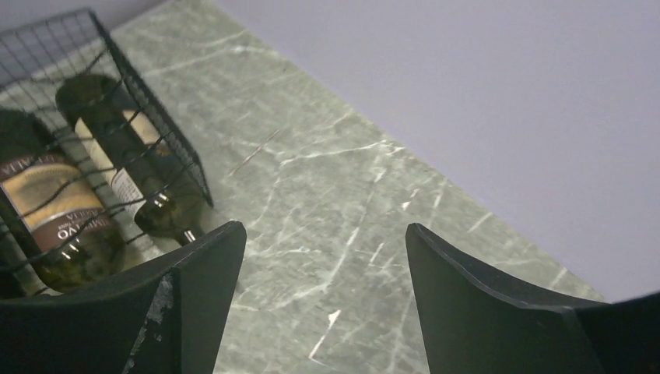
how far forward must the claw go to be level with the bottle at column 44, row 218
9.5 cm
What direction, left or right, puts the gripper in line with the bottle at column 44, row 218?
left
